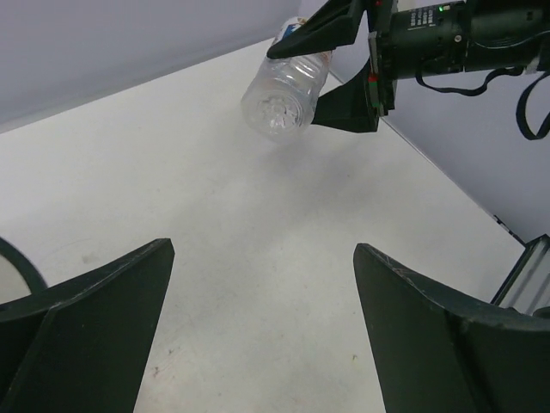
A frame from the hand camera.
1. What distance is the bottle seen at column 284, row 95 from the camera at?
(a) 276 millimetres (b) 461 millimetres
a
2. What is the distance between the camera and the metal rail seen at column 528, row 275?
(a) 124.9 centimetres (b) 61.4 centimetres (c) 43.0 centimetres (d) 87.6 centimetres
b
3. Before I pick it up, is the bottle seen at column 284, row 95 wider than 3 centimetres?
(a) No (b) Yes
b
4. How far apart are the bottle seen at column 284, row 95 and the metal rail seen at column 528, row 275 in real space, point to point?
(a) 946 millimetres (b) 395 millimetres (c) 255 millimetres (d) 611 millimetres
d
